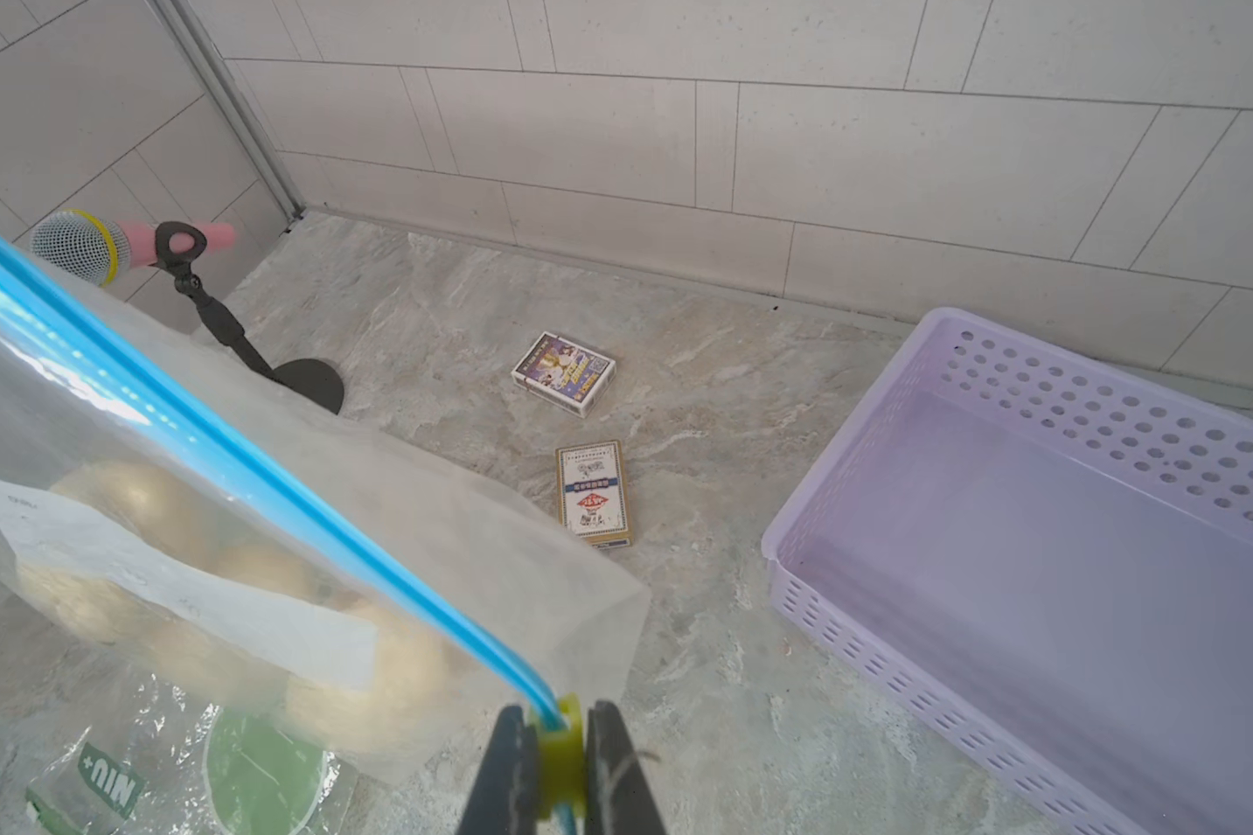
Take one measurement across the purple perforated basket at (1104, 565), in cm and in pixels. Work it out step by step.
True span ≈ 26.3 cm
Opposite edges: (1052, 816), (1208, 403)
Span in pixels = sqrt((1208 - 1052)^2 + (816 - 403)^2) = 441 px
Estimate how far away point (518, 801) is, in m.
0.072
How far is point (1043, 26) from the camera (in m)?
0.383
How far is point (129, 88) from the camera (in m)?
0.719
